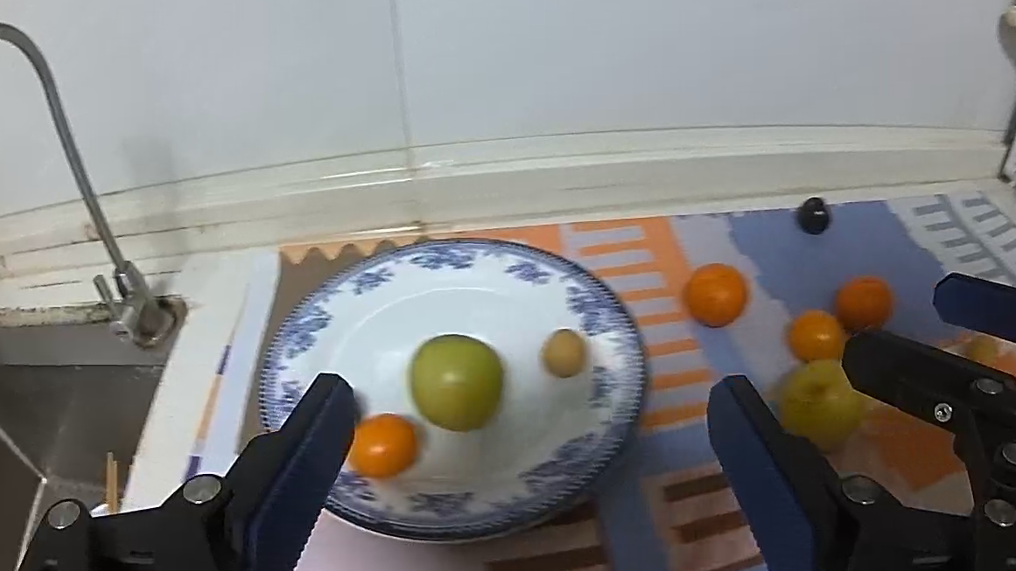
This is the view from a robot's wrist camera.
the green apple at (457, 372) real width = 0.05 m
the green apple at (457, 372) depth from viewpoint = 0.24 m
